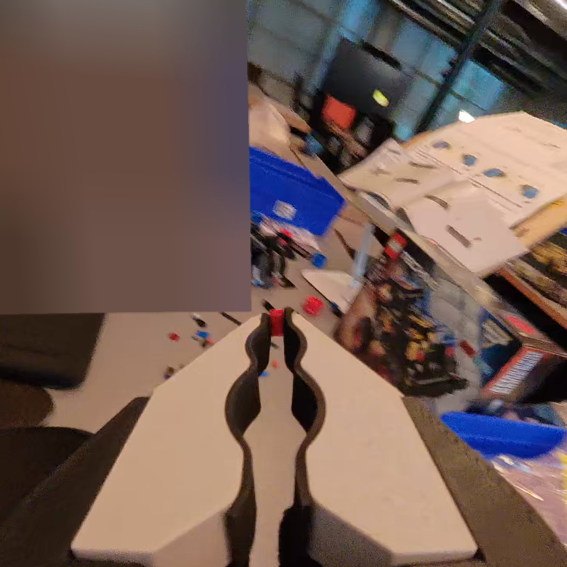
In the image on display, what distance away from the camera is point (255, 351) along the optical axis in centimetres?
11.1

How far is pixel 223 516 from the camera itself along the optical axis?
0.063 meters

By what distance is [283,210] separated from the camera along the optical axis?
1056 mm

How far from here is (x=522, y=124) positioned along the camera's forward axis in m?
0.875

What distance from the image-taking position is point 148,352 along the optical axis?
443mm

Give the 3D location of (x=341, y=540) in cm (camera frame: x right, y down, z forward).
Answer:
(1.0, 4.2, 6.2)

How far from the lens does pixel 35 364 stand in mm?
343

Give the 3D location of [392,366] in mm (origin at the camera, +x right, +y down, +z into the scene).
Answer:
(140, 112, 529)

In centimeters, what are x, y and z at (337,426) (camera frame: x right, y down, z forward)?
(1.1, 3.0, 8.3)

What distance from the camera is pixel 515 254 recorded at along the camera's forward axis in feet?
2.077

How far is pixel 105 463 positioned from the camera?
0.072 meters

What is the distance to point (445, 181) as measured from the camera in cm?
75.1
